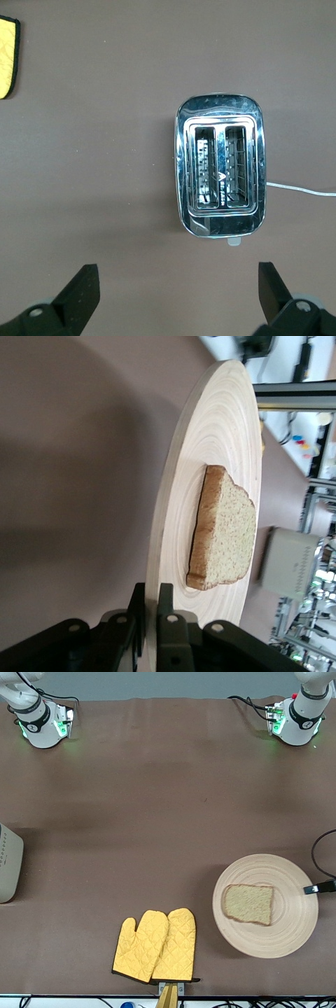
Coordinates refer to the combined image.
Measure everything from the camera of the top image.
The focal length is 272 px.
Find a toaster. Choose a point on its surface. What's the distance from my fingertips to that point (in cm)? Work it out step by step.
Where the fingertips would meet: at (179, 267), depth ≈ 16.4 cm
Toaster: at (219, 169), depth ≈ 47.2 cm
Forward = object depth - fingertip depth = 47.2 - 16.4 = 30.8 cm
Right of the fingertips ≈ 5.0 cm
Down from the fingertips ≈ -6.0 cm
Distance = sqrt(forward^2 + right^2 + down^2) = sqrt(30.8^2 + 5.0^2 + (-6.0)^2) = 31.8 cm
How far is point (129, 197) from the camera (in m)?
0.644
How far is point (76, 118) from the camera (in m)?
0.634
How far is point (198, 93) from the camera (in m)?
0.635
